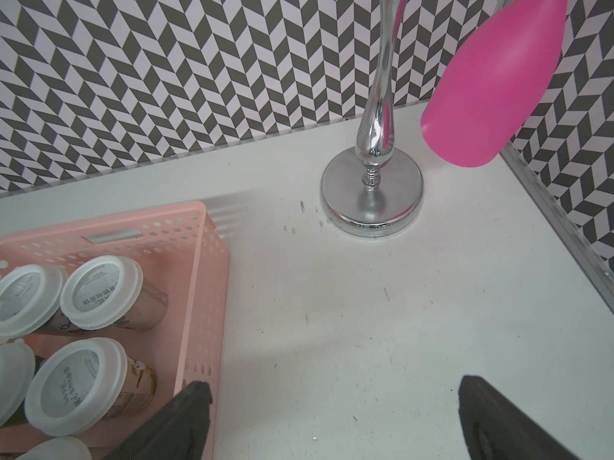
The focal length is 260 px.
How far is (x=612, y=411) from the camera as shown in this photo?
0.722 feet

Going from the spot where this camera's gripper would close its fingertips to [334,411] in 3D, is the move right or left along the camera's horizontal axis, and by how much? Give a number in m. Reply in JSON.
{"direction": "right", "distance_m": 0.023}

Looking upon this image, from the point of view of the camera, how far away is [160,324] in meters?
0.315

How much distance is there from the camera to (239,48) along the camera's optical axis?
0.381 metres

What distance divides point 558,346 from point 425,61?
1.367 feet

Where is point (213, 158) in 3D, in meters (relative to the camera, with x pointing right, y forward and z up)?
(-0.158, 0.454, 0.114)

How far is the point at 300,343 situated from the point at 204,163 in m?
0.326

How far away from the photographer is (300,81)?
0.427 m

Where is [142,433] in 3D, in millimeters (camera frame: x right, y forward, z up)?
(-41, 64, -48)

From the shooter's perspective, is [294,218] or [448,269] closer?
[448,269]

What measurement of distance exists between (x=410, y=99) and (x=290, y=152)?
242 mm

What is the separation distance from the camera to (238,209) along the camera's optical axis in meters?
0.396

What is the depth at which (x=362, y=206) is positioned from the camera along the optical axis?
0.345m

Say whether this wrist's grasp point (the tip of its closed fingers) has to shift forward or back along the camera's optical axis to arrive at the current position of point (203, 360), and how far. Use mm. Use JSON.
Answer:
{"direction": "forward", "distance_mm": 155}

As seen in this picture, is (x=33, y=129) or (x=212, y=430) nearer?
(x=212, y=430)

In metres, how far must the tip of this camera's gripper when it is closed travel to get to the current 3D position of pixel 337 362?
0.197

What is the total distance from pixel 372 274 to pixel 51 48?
0.495 m

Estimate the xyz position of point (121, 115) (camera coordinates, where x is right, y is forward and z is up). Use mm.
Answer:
(-296, 431, 169)

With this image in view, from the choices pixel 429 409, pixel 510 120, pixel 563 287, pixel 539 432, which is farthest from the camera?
pixel 563 287

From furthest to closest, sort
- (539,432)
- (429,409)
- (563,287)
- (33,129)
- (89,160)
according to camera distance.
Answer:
(89,160) > (33,129) > (563,287) > (429,409) > (539,432)

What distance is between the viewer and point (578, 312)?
0.266 m

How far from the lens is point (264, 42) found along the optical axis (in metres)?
0.380

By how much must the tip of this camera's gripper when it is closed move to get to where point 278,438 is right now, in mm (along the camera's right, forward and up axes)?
(-32, 150, -135)

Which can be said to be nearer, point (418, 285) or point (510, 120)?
point (510, 120)

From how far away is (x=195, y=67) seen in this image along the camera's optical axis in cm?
39.3

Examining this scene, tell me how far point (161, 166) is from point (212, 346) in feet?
1.076

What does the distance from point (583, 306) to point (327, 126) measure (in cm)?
41.3
